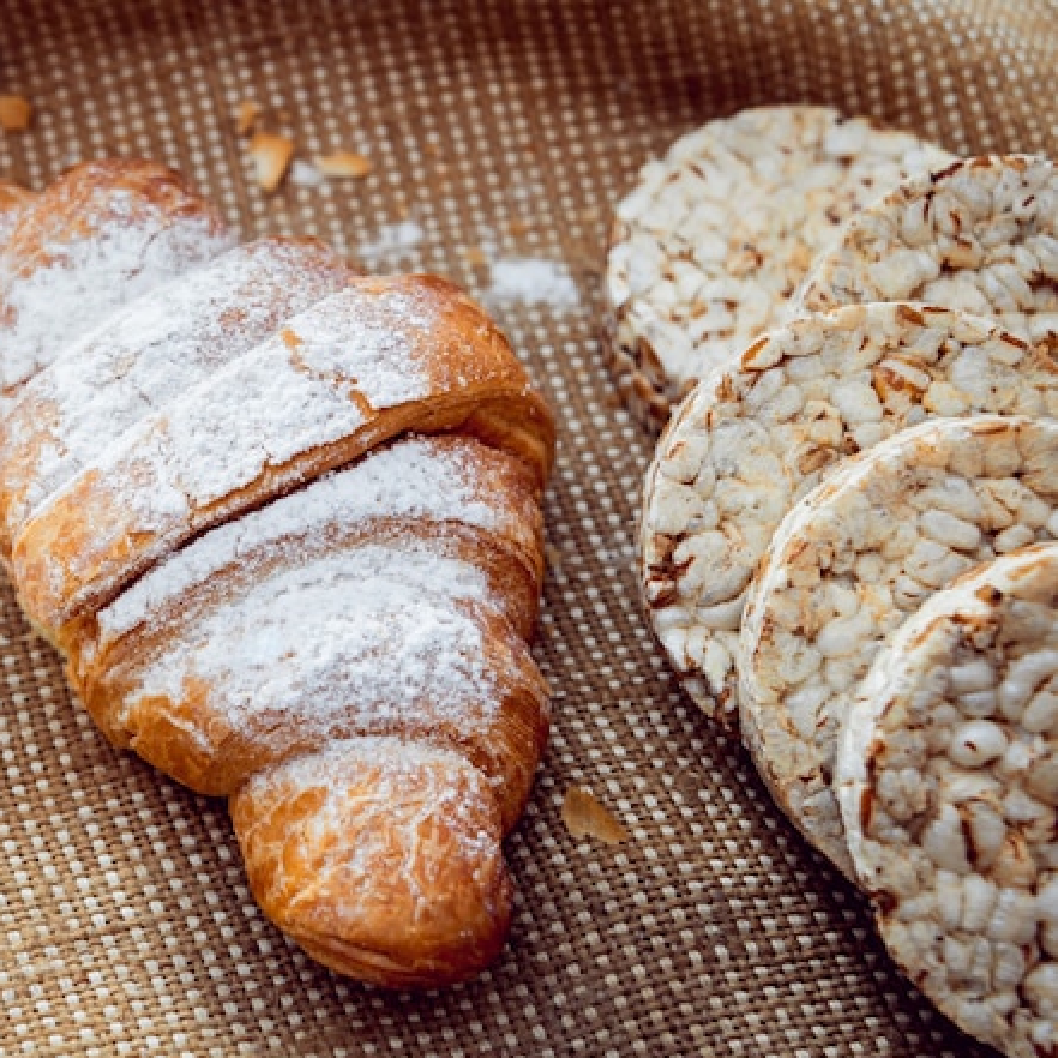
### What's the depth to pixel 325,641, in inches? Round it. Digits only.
18

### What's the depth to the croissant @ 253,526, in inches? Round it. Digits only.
19

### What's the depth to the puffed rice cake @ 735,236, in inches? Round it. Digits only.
21

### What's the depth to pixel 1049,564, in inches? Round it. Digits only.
18

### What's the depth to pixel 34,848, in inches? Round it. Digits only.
19

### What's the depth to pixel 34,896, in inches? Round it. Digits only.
19

